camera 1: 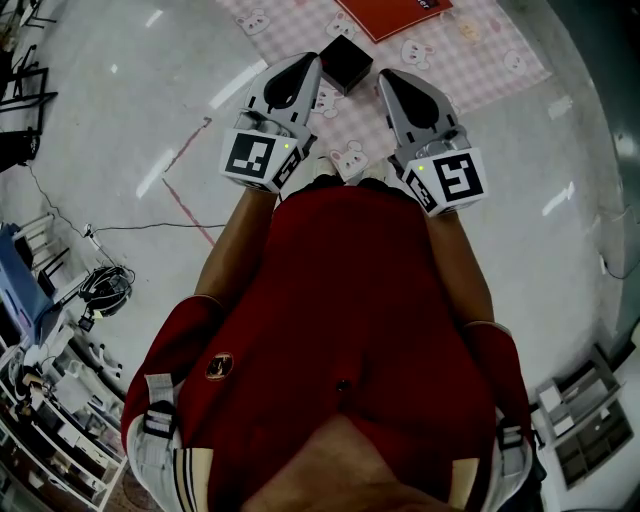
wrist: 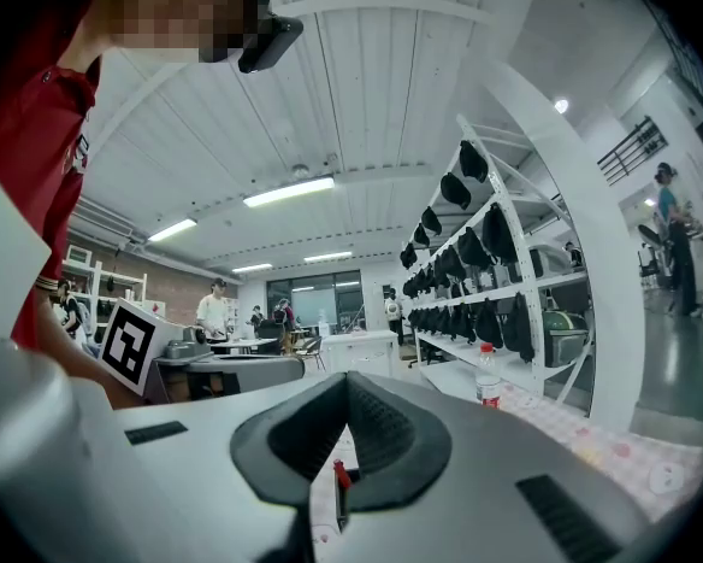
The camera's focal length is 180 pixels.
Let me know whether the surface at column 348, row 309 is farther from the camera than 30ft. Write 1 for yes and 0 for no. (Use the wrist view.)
0
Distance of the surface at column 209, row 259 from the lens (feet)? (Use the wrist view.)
Maybe 13.7ft.
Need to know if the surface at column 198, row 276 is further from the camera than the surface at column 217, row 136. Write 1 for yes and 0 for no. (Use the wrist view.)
1
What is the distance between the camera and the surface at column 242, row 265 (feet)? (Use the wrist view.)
It's about 14.0ft away.
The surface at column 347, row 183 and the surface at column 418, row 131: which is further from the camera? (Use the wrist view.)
It would be the surface at column 347, row 183.
